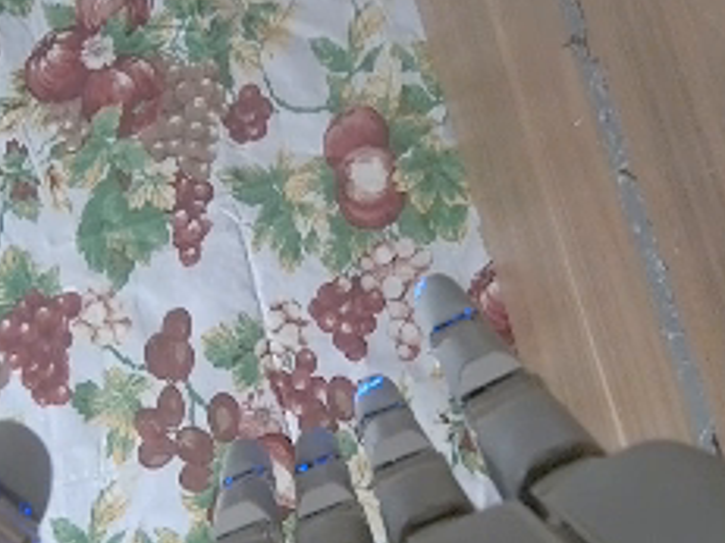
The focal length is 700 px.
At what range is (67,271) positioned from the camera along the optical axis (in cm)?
57.2

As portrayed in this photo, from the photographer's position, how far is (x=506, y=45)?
430mm

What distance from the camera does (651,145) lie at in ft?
0.959

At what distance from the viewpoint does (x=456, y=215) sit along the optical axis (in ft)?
1.923

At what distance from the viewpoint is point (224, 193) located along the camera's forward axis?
590mm

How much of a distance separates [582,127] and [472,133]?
0.631 feet

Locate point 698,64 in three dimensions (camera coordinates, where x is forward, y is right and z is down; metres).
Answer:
(0.251, 0.108, -0.059)

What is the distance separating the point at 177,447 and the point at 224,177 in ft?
0.683

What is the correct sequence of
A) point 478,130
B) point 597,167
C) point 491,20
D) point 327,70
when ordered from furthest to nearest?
1. point 327,70
2. point 478,130
3. point 491,20
4. point 597,167

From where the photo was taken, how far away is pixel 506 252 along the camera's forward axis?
1.729 feet

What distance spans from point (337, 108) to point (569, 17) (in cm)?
29.2

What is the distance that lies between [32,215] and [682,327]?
19.82 inches

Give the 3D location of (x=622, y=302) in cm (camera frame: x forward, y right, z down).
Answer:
(34.9, 12.3, 1.6)

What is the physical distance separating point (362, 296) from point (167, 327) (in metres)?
0.159

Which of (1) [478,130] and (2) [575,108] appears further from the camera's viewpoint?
(1) [478,130]

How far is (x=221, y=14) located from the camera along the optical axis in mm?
630

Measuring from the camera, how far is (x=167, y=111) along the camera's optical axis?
1.995 feet

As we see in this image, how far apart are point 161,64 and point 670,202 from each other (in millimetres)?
462

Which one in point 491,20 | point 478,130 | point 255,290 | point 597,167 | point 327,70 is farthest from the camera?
point 327,70

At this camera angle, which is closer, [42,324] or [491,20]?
[491,20]

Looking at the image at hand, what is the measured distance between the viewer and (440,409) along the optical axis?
547 millimetres

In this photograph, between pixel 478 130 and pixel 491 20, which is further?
pixel 478 130

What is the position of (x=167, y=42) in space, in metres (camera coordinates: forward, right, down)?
(0.624, -0.169, -0.176)
